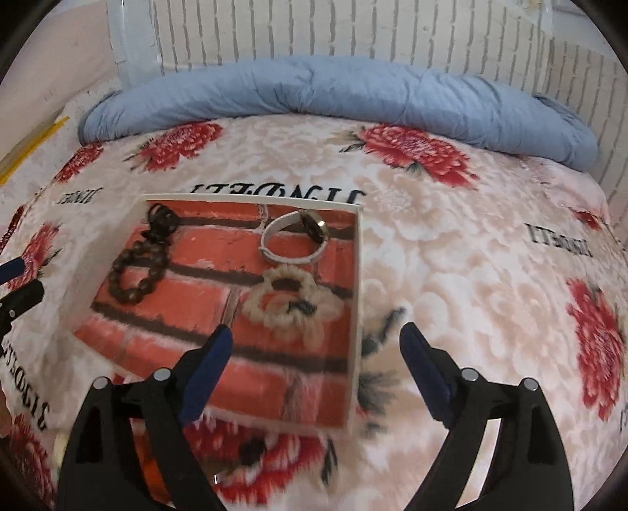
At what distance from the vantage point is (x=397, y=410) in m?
0.169

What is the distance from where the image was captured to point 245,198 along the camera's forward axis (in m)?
0.291

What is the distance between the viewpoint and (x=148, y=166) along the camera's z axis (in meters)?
0.420

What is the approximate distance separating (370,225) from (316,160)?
17.2cm

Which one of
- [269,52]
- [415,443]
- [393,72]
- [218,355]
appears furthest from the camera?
[269,52]

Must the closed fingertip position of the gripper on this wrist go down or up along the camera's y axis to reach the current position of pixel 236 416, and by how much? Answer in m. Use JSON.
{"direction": "down", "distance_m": 0.078}

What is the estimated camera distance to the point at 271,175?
1.194 ft

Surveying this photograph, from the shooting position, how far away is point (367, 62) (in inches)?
20.96

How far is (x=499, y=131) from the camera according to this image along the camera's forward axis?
1.438ft

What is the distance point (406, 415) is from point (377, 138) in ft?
1.668

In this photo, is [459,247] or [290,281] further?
[459,247]

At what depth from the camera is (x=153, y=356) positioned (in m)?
0.186

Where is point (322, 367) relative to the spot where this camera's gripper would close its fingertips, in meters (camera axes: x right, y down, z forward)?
(0.006, 0.057, 0.064)

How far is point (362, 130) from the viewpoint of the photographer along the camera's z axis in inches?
19.67

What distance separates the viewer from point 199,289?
237mm

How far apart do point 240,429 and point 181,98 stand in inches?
30.92

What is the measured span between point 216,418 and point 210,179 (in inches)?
13.83

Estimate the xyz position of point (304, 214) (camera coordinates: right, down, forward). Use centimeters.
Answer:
(-1.1, -4.6, 25.8)

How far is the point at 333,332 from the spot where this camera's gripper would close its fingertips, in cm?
9.2

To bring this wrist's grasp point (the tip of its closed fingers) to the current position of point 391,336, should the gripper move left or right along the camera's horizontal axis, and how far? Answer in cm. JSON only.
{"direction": "right", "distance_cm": 7.2}

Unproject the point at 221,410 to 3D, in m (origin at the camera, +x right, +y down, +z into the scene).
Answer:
(-0.069, 0.112, 0.143)

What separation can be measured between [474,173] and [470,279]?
300 millimetres

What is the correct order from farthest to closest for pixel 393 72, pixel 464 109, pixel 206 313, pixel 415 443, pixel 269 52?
1. pixel 269 52
2. pixel 393 72
3. pixel 464 109
4. pixel 206 313
5. pixel 415 443

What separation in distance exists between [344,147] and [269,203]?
23.4 centimetres

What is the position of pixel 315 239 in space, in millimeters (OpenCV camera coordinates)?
(1, -20, 269)

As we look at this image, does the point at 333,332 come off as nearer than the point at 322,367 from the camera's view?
No

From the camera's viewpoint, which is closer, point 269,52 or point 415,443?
point 415,443
